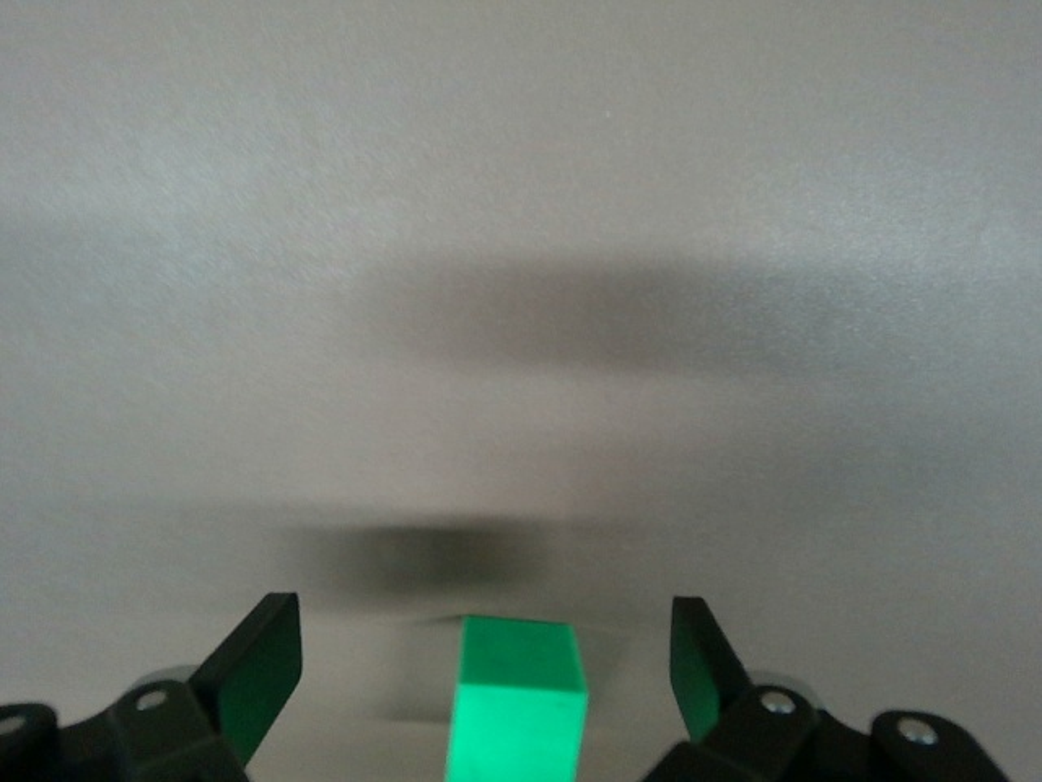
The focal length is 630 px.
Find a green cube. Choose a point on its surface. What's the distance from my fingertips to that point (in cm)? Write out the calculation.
Where the fingertips would meet: at (486, 636), depth ≈ 16.4 cm
Green cube: at (516, 693), depth ≈ 15.1 cm
Ahead = object depth - fingertip depth = 15.1 - 16.4 = -1.3 cm
Right of the fingertips ≈ 0.8 cm
Down from the fingertips ≈ 0.8 cm
Distance = sqrt(ahead^2 + right^2 + down^2) = sqrt((-1.3)^2 + 0.8^2 + 0.8^2) = 1.7 cm
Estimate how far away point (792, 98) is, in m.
0.15
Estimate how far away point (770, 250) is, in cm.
16.1
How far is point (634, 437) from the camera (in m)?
0.17
